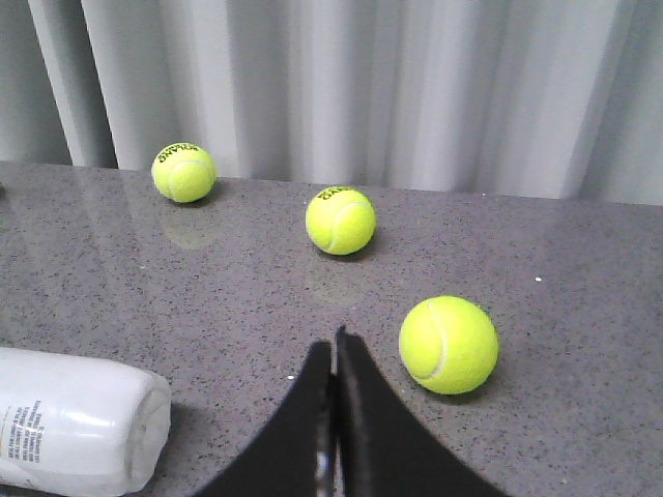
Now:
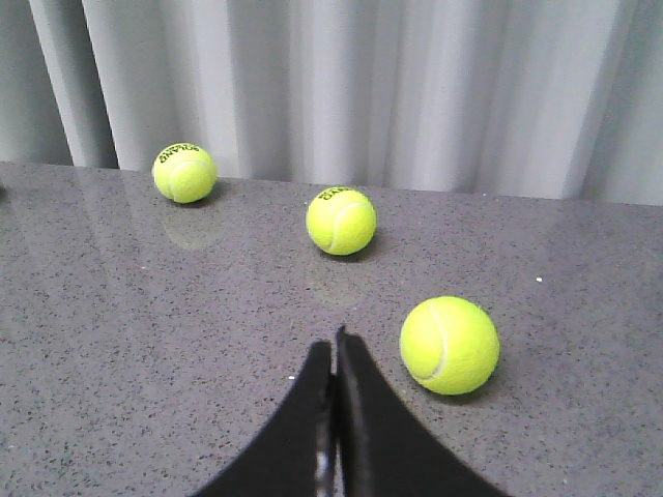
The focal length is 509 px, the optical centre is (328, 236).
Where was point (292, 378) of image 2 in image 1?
[291, 378]
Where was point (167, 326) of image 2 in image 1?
[166, 326]
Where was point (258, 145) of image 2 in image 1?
[257, 145]
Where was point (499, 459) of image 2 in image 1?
[498, 458]
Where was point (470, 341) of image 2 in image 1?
[469, 340]
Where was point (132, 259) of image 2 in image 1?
[131, 259]
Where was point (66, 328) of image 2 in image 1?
[65, 328]
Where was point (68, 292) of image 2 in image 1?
[67, 292]
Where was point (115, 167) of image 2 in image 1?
[114, 167]
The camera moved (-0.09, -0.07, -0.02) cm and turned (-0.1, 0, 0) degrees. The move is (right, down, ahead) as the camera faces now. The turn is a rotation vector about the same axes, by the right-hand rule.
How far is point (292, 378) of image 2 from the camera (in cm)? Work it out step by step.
In image 1: (291, 378)
Lens distortion: small
Corrected for the turn = (291, 378) rotated by (0.1, 0, 0) degrees = (291, 377)
Parallax in x = 291 - 292 = -1 px, too small to triangulate
Depth by eye ≈ 37.2 cm
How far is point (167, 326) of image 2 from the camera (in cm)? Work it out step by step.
In image 1: (166, 326)
Lens distortion: small
Corrected for the turn = (166, 326) rotated by (0.1, 0, 0) degrees = (166, 325)
Parallax in x = 166 - 167 = -1 px, too small to triangulate
Depth by eye ≈ 41.6 cm
